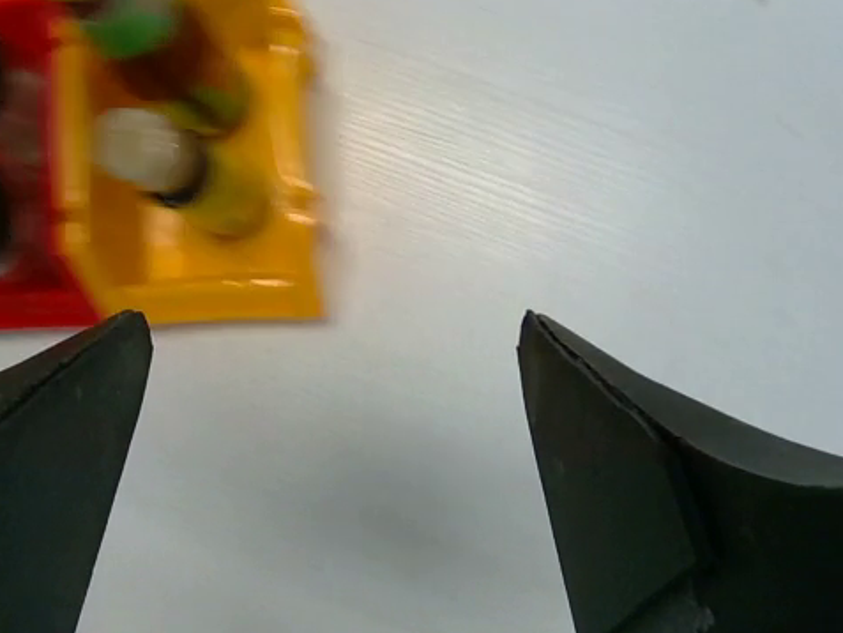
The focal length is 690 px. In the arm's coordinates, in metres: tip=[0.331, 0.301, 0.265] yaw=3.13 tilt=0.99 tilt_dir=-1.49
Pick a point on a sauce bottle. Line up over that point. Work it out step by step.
Sauce bottle: pixel (152, 34)
Going straight down, the gripper lands at: (413, 324)
Offset right in the picture ≈ -0.103 m
Offset up in the picture ≈ 0.123 m
Picture right, in the arm's axes = (cos(yaw), sin(yaw)) = (cos(3.13), sin(3.13)) = (-1.000, 0.012)
Picture up, in the arm's axes = (-sin(yaw), cos(yaw)) = (-0.012, -1.000)
Move = offset right × picture right + offset up × picture up = -0.103 × (-1.000, 0.012) + 0.123 × (-0.012, -1.000) = (0.102, -0.124) m
Goal = tip + move = (0.331, 0.301) + (0.102, -0.124) = (0.433, 0.177) m
Distance to move = √(0.102² + (-0.124)²) = 0.161 m
Lined up before moving (within 0.02 m)? 0.161 ≥ 0.02, so no
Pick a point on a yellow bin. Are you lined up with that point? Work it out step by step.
Yellow bin: pixel (136, 259)
Going straight down, the gripper lands at: (413, 324)
Offset right in the picture ≈ -0.161 m
Offset up in the picture ≈ 0.036 m
Picture right, in the arm's axes = (cos(yaw), sin(yaw)) = (cos(3.13), sin(3.13)) = (-1.000, 0.012)
Picture up, in the arm's axes = (-sin(yaw), cos(yaw)) = (-0.012, -1.000)
Move = offset right × picture right + offset up × picture up = -0.161 × (-1.000, 0.012) + 0.036 × (-0.012, -1.000) = (0.161, -0.038) m
Goal = tip + move = (0.331, 0.301) + (0.161, -0.038) = (0.492, 0.263) m
Distance to move = √(0.161² + (-0.038)²) = 0.165 m
Lined up (within 0.02 m)? 0.165 ≥ 0.02, so no
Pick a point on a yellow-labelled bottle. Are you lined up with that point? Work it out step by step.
Yellow-labelled bottle: pixel (191, 175)
Going straight down, the gripper lands at: (413, 324)
Offset right in the picture ≈ -0.088 m
Offset up in the picture ≈ 0.063 m
Picture right, in the arm's axes = (cos(yaw), sin(yaw)) = (cos(3.13), sin(3.13)) = (-1.000, 0.012)
Picture up, in the arm's axes = (-sin(yaw), cos(yaw)) = (-0.012, -1.000)
Move = offset right × picture right + offset up × picture up = -0.088 × (-1.000, 0.012) + 0.063 × (-0.012, -1.000) = (0.087, -0.064) m
Goal = tip + move = (0.331, 0.301) + (0.087, -0.064) = (0.418, 0.237) m
Distance to move = √(0.087² + (-0.064)²) = 0.108 m
Lined up (within 0.02 m)? 0.108 ≥ 0.02, so no
